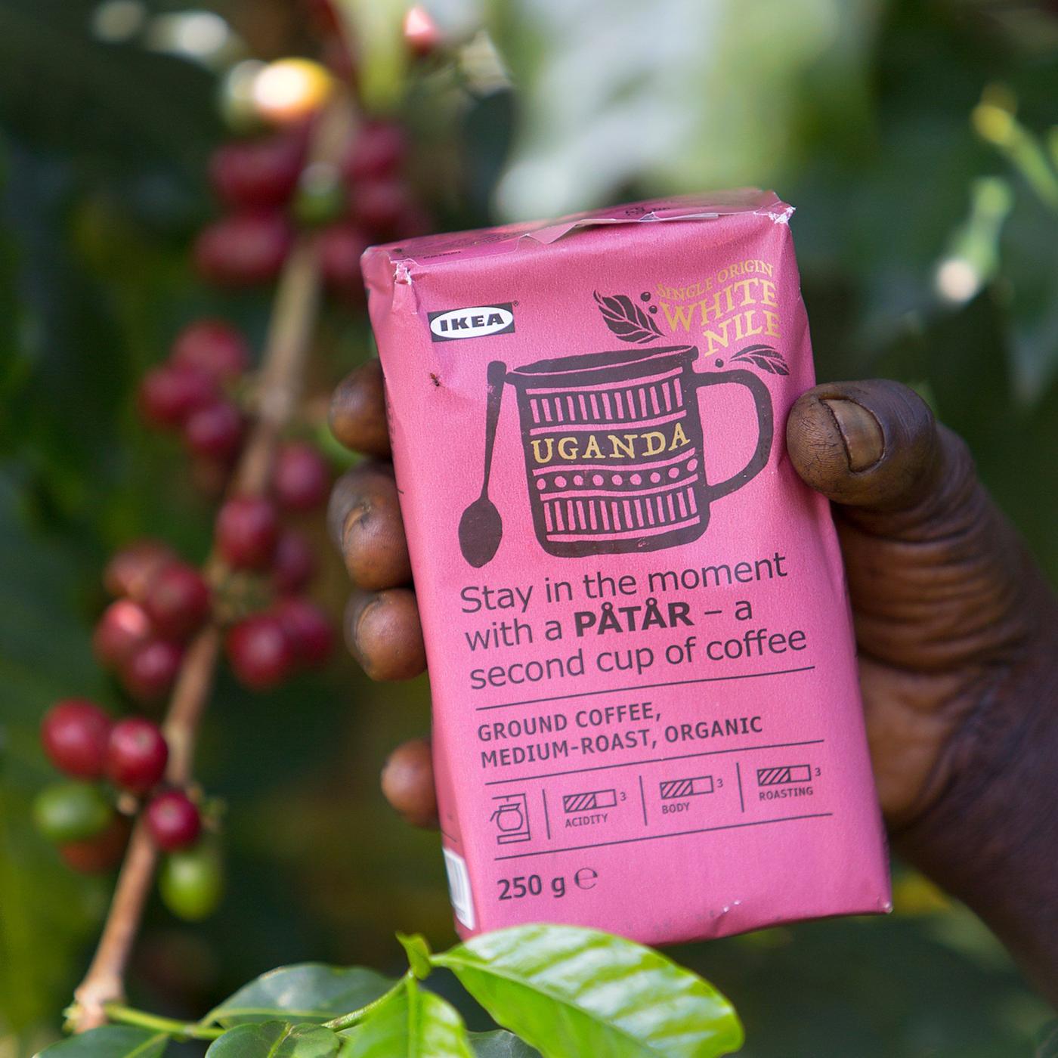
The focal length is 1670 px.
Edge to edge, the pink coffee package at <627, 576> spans 3.1 in.
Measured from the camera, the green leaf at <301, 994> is 12.7 in away.
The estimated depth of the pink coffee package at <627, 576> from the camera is 12.2 in.
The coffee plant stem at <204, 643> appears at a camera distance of 17.1 in.
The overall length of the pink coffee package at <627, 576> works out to 5.3 in.
